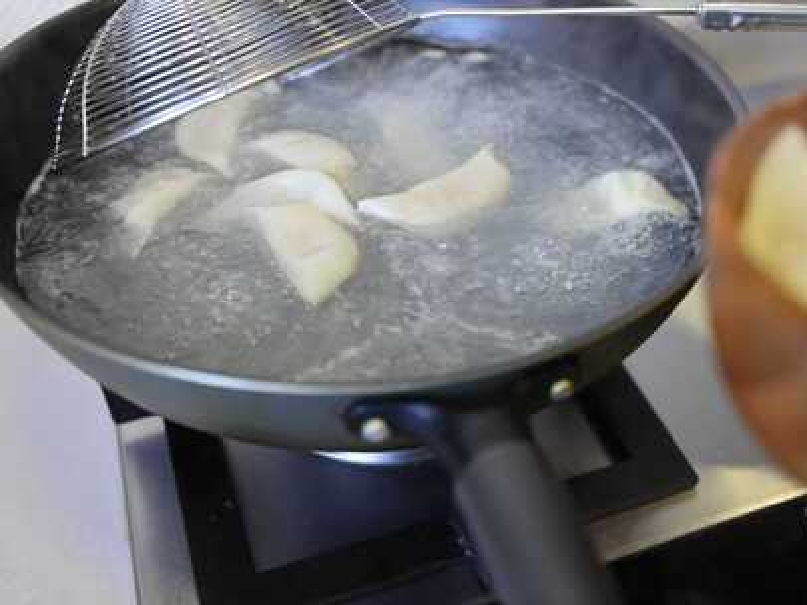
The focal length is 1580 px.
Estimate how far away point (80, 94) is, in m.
0.720
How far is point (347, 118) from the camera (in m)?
0.773
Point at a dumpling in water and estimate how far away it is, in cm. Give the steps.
Pixel: (447, 198)
Edge pixels: (367, 215), (509, 178)
Apparent size = √((509 − 367)² + (215 − 178)²) = 147 px
Real size ≈ 6.5 cm
Depth = focal length × real size ÷ apparent size = 1580 × 6.5 ÷ 147 = 69.9 cm
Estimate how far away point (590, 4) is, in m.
0.758
